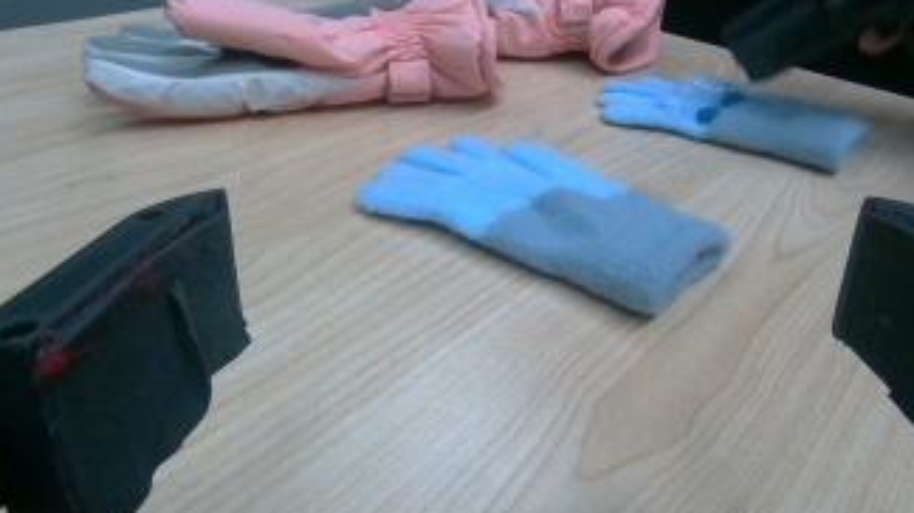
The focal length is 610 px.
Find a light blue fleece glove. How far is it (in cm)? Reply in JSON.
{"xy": [517, 198], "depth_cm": 23.1}
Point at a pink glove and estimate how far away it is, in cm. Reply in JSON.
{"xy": [416, 54], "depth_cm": 31.7}
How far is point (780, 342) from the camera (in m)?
0.190
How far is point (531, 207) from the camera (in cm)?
22.5
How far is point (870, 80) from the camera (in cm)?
41.3
